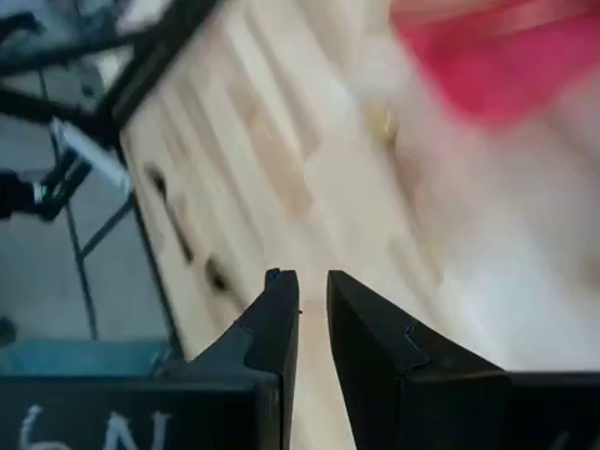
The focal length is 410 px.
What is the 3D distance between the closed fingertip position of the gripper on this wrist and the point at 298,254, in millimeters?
341

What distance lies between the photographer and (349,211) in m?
0.418

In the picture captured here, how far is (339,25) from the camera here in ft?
1.445

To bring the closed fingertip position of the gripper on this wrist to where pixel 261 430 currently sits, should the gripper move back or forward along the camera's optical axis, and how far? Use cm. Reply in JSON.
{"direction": "back", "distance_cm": 7.3}

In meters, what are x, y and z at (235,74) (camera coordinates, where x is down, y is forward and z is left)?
(-0.198, 0.530, 0.085)

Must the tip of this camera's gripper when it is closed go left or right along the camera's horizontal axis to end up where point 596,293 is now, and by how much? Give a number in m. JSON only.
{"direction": "right", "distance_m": 0.206}

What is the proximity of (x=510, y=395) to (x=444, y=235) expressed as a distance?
339 millimetres

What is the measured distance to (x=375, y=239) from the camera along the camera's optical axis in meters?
0.399

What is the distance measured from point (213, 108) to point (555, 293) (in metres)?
0.446

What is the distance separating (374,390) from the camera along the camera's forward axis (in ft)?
0.242

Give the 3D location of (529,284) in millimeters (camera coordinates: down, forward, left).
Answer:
(46, 322, -177)

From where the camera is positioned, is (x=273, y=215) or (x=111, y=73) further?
(x=111, y=73)

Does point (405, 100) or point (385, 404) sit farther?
point (405, 100)

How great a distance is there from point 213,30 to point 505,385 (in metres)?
0.615

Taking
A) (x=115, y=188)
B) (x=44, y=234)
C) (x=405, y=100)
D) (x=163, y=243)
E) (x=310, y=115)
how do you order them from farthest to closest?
(x=44, y=234)
(x=115, y=188)
(x=163, y=243)
(x=310, y=115)
(x=405, y=100)

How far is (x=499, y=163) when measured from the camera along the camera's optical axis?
1.116 ft

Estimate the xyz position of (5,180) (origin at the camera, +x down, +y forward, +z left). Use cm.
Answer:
(-8.3, 72.5, 54.8)

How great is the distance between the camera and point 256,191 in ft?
1.615

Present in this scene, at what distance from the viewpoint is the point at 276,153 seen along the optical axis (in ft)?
1.573

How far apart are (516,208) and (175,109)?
478 mm

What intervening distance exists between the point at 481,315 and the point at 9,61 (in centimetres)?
62.6

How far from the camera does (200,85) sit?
1.870 ft

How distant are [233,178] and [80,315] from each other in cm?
241.3

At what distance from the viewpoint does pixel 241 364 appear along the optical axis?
6.0 cm

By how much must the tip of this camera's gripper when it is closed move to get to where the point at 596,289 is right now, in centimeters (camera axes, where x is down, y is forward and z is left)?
(2.8, 18.8, -20.6)

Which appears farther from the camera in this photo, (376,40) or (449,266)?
(376,40)

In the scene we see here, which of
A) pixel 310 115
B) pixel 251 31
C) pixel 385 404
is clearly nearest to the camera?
pixel 385 404
